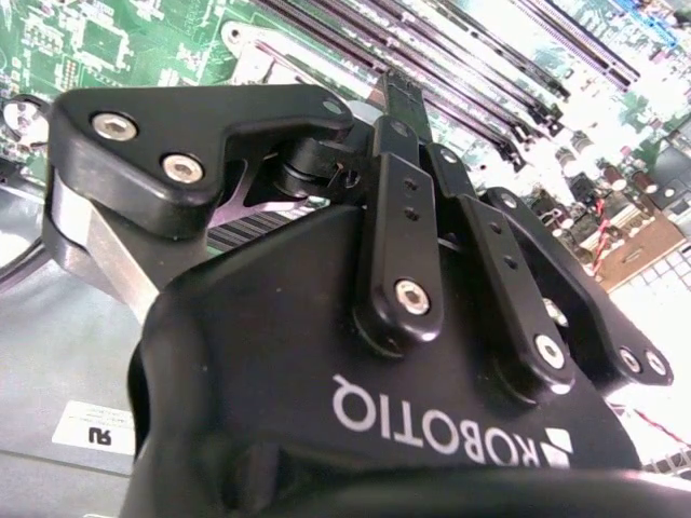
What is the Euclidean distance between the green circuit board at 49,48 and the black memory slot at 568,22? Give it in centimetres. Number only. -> 20.6
